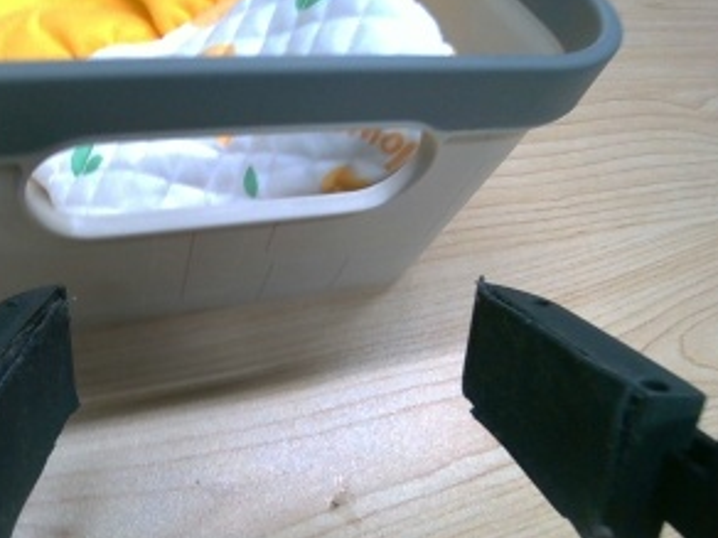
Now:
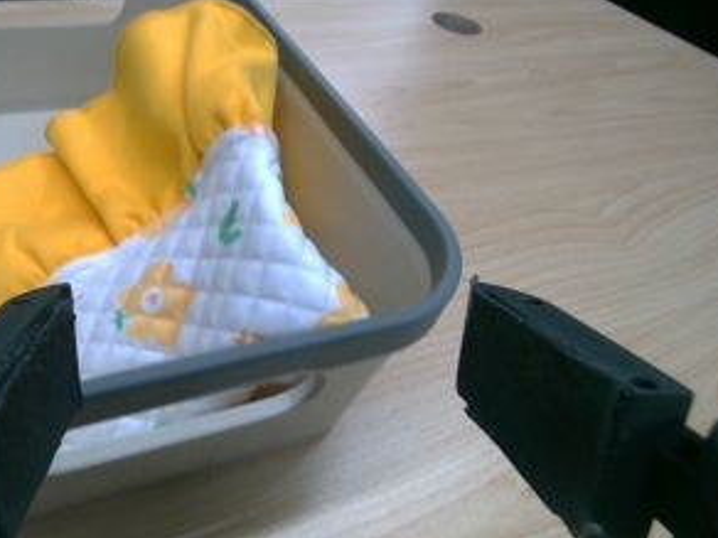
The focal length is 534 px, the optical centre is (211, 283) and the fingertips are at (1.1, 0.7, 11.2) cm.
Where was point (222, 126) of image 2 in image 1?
out of view
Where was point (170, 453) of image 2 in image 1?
[224, 247]
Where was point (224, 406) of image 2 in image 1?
[297, 193]
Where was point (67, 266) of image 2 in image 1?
[102, 52]
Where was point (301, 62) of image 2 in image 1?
out of view
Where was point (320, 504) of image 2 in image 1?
[382, 358]
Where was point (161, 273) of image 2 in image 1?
[219, 53]
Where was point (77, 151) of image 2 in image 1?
out of view
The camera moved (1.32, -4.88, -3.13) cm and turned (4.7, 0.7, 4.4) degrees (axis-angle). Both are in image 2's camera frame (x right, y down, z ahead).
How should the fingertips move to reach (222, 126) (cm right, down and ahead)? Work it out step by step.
Match in image 1: out of view, so can't triangulate
Estimated depth ≈ 18.7 cm
Right of the camera = (x - centre x) × depth / focal length = (222 - 211) × 18.7 / 534 = 0.4 cm
Down from the camera = (y - centre y) × depth / focal length = (126 - 283) × 18.7 / 534 = -5.5 cm
Offset = (right, down, depth) - fingertips = (0.4, -5.5, 18.7) - (1.1, 0.7, 11.2) = (-0.7, -6.2, 7.5) cm
Is that point where the fingertips would close? no
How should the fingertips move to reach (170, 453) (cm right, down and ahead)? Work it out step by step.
Match in image 1: (224, 247)
Lens distortion: small
Without the rotation = (224, 247) rotated by (-4.7, -0.7, -4.4) degrees = (216, 290)
Disparity in y = 290 - 453 = -163 px
Pixels from centre = 290 - 283 = 7 px
Depth = (focal length × move down - pixels from centre × move ahead) / disparity = (534 × (-4.88) - 7 × (-3.13)) / (-163) = (-2605.92 - (-21.91)) / (-163) = -2584.01 / (-163) = 15.9 cm
Right of the camera = (x - centre x) × depth / focal length = (170 - 211) × 15.9 / 534 = -1.2 cm
Down from the camera = (y - centre y) × depth / focal length = (453 - 283) × 15.9 / 534 = 5.1 cm
Offset = (right, down, depth) - fingertips = (-1.2, 5.1, 15.9) - (1.1, 0.7, 11.2) = (-2.3, 4.4, 4.7) cm
Is that point where the fingertips would close? no
